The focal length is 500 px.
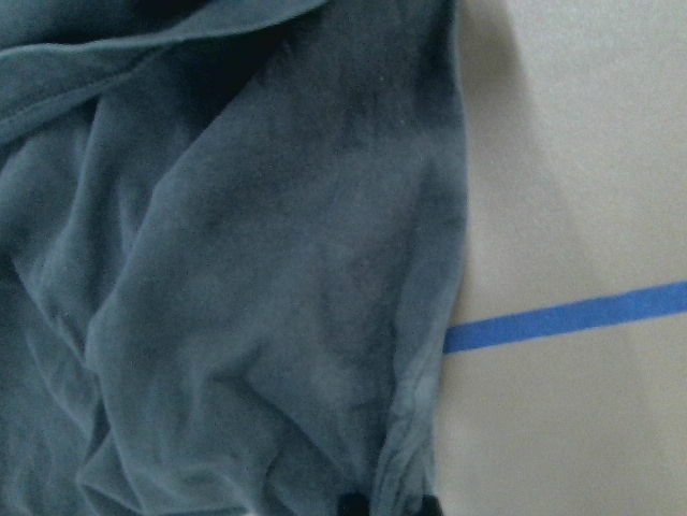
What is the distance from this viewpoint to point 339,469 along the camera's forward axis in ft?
0.524

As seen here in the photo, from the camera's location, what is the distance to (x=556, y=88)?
154 millimetres

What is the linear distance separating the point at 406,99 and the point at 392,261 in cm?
5.3

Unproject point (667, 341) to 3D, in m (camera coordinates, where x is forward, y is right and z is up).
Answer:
(0.152, 0.099, -0.026)

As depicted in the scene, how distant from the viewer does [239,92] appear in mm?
166

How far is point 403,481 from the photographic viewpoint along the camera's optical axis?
148mm

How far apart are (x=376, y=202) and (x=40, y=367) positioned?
16.8 cm

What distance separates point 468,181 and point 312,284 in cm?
6.2

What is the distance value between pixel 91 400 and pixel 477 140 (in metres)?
0.184

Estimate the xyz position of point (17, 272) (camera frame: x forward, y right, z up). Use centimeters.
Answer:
(20.8, -13.7, -0.7)

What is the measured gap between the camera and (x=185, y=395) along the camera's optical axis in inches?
6.82

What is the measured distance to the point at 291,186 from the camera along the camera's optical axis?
167 mm

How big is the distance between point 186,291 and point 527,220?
0.385 ft

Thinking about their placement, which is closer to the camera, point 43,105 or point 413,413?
point 413,413

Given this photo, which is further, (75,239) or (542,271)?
(75,239)

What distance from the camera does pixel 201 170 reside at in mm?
165

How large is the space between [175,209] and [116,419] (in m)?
0.081

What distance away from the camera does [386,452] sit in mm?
150

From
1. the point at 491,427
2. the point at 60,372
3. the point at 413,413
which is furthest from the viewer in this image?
the point at 60,372

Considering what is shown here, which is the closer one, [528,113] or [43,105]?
[528,113]

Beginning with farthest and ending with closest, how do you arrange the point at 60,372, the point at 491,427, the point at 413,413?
1. the point at 60,372
2. the point at 491,427
3. the point at 413,413

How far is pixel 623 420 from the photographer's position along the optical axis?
0.159 metres

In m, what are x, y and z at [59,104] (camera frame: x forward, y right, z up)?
(0.185, -0.107, 0.057)
